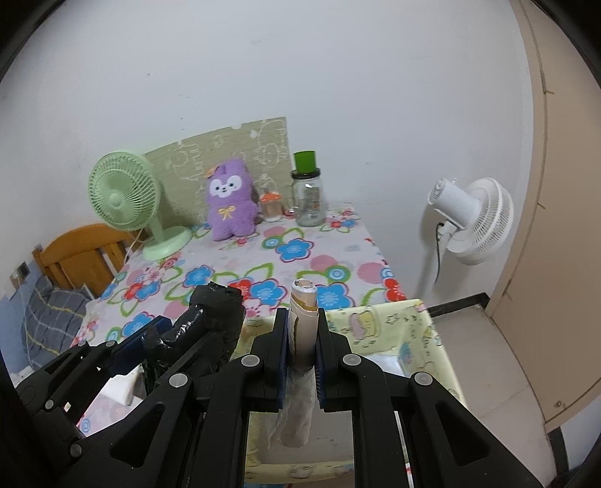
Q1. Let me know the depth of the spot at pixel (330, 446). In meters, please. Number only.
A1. 0.181

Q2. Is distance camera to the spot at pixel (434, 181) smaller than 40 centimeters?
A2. no

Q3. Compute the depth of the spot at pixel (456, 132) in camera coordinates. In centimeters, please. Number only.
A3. 56.3

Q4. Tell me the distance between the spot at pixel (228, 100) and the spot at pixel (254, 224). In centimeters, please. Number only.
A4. 37.1

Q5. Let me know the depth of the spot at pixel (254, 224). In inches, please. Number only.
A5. 23.9

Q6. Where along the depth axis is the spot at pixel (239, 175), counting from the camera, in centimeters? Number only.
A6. 58.4

